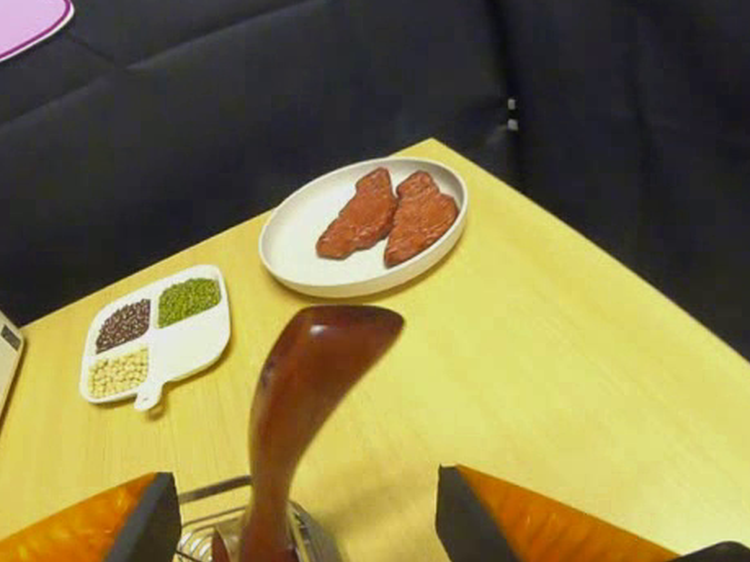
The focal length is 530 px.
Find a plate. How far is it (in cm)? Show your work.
Location: (322, 276)
Endpoints: (263, 262), (468, 193)
Size in pixels = √((468 − 263)² + (262 − 193)²) = 216 px
True size ≈ 20.1 cm
Depth = focal length × true size ÷ size in pixels = 530 × 20.1 ÷ 216 = 49.3 cm
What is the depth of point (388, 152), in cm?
78.2
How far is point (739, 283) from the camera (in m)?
0.583
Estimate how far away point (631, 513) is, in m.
0.198
